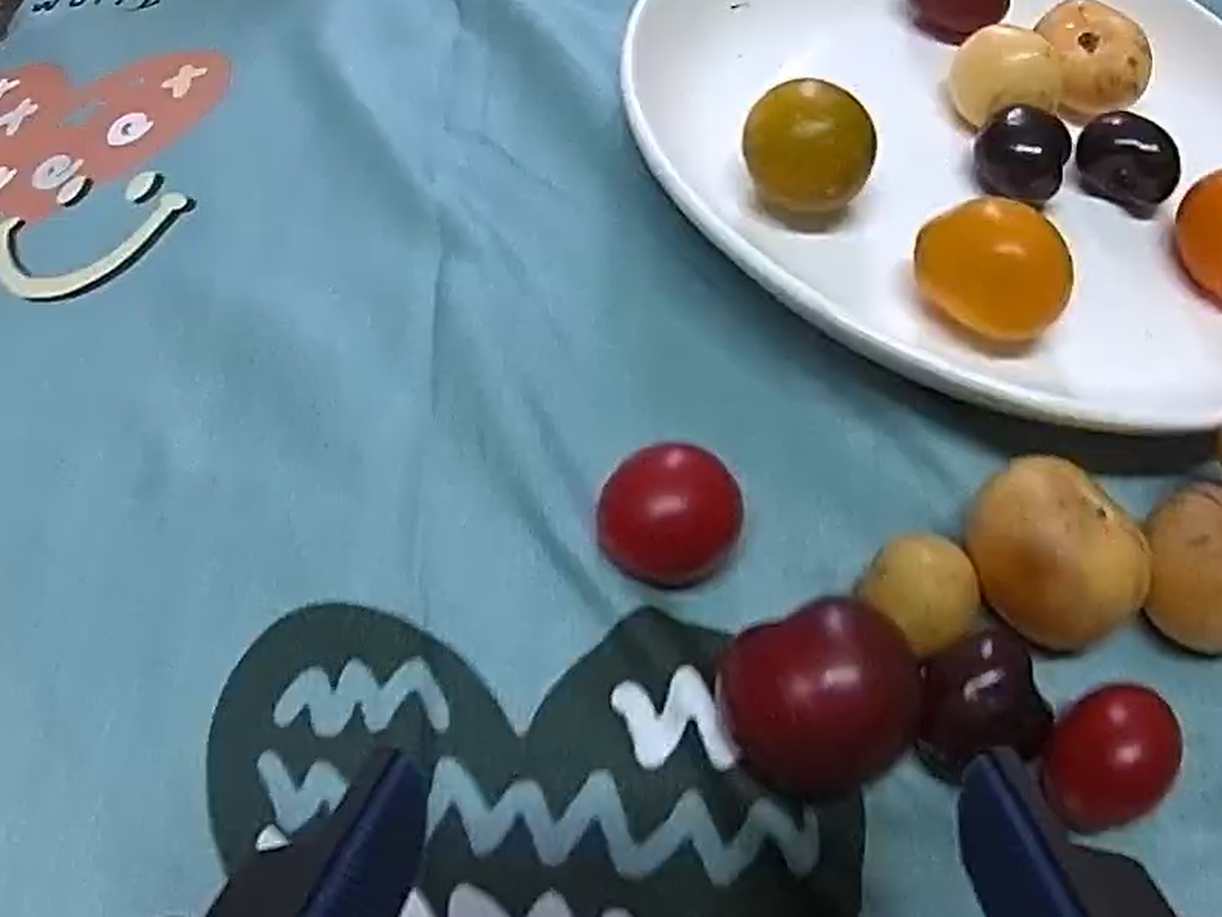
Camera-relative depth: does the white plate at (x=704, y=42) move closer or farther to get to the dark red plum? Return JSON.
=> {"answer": "closer"}
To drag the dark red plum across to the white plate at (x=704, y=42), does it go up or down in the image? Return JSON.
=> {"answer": "up"}
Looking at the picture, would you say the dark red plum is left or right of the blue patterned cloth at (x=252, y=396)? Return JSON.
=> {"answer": "right"}
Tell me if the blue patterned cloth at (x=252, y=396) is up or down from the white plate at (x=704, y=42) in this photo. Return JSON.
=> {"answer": "down"}
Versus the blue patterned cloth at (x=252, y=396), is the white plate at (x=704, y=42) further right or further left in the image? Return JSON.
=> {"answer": "right"}
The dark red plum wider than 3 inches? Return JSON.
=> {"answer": false}
